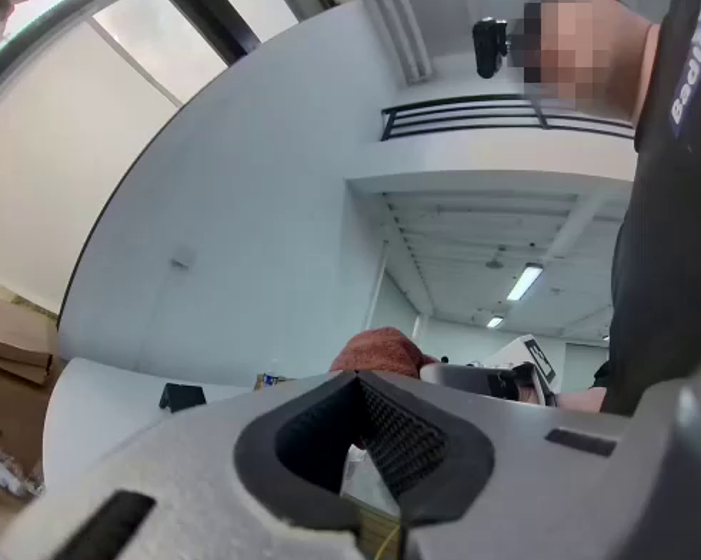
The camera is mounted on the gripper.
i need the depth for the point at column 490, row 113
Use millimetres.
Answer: about 1479 mm
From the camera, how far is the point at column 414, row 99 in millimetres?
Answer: about 2119 mm
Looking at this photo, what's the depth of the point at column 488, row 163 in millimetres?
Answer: about 1128 mm
